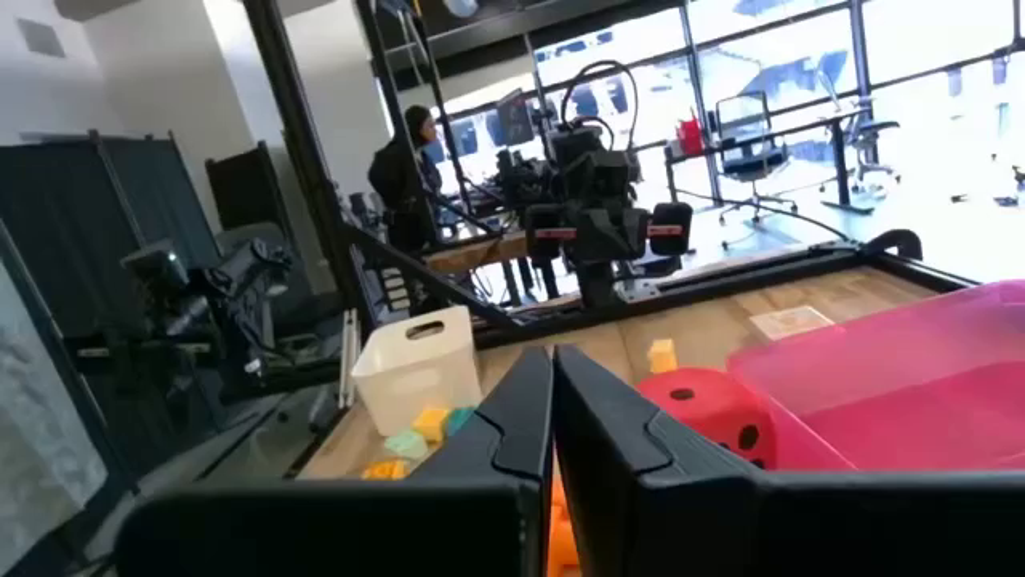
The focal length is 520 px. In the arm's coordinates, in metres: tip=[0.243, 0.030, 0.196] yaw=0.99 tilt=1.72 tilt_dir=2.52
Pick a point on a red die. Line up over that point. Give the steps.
Red die: pixel (695, 393)
Spot straight below the gripper: below the image
Offset right in the image ~ 0.080 m
Offset up in the image ~ 0.227 m
Image right, in the arm's axes = (cos(yaw), sin(yaw)) = (cos(0.99), sin(0.99)) = (0.549, 0.836)
Image up, in the arm's axes = (-sin(yaw), cos(yaw)) = (-0.836, 0.549)
Move = offset right * image right + offset up * image up = 0.080 * (0.549, 0.836) + 0.227 * (-0.836, 0.549) = (-0.146, 0.192) m
Goal = tip + move = (0.243, 0.030) + (-0.146, 0.192) = (0.097, 0.222) m
Length of the move = sqrt((-0.146)**2 + 0.192**2) = 0.241 m
Lined up before moving (within 0.02 m)? 0.241 >= 0.02, so no
